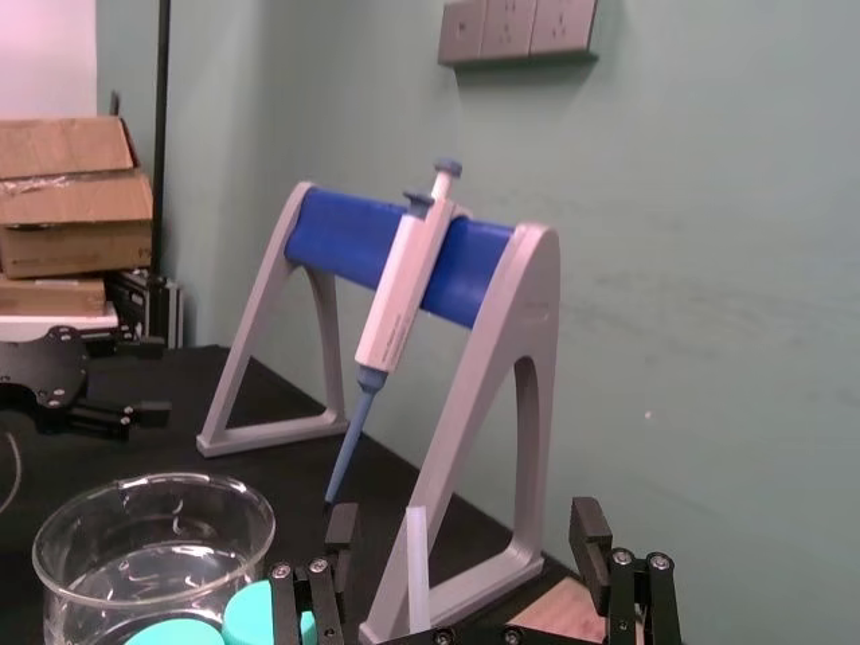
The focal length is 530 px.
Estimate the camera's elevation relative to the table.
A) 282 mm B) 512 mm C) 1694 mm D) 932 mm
A) 282 mm

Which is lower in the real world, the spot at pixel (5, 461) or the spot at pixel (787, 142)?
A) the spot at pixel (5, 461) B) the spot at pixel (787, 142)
A) the spot at pixel (5, 461)

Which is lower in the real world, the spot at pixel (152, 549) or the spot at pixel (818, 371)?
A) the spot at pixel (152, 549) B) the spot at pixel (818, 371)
A) the spot at pixel (152, 549)

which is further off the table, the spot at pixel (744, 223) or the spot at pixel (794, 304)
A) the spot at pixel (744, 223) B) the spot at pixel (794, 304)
A) the spot at pixel (744, 223)

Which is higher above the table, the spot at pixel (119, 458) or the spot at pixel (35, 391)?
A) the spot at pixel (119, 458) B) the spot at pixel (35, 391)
B) the spot at pixel (35, 391)

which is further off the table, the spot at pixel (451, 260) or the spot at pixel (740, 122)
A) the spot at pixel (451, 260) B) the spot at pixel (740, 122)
B) the spot at pixel (740, 122)

